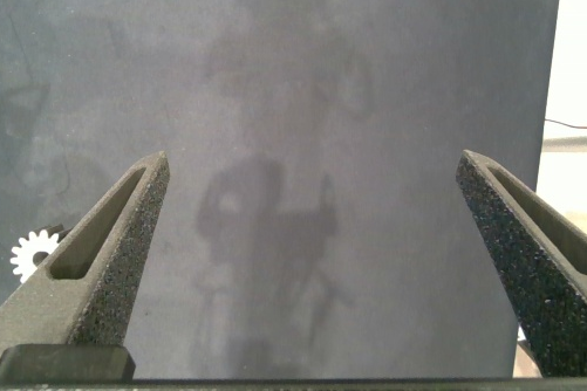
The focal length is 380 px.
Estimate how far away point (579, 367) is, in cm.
7.3
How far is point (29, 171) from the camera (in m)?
0.340
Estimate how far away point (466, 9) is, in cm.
36.8
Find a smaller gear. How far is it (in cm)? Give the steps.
Position in the image: (36, 248)
Endpoints: (13, 270), (48, 232)
Apparent size = √((48 - 13)² + (270 - 232)²) = 52 px
True size ≈ 4.2 cm
Depth = focal length × true size / apparent size = 380 × 4.2 / 52 = 30.7 cm
